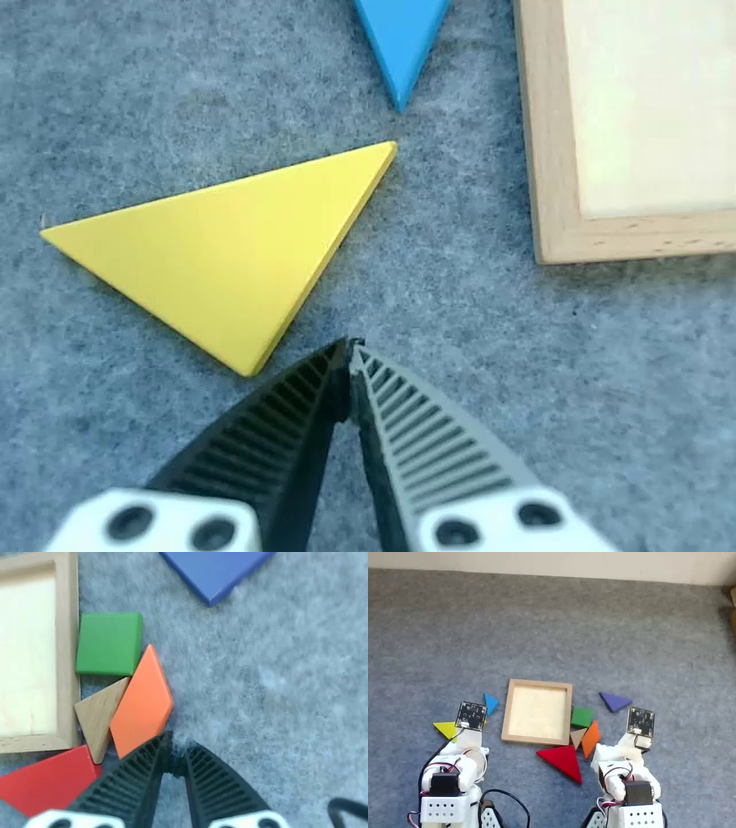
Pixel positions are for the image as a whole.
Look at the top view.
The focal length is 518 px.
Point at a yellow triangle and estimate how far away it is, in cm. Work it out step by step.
Position in the image: (228, 250)
Opposite edges: (217, 185), (263, 363)
Size in pixels = √((263 − 217)² + (363 − 185)²) = 184 px
Real size ≈ 4.4 cm
Distance from the camera = focal length × real size / size in pixels = 518 × 4.4 / 184 = 12.4 cm
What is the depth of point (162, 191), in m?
0.137
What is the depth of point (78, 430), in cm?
13.5
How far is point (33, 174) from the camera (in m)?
0.140
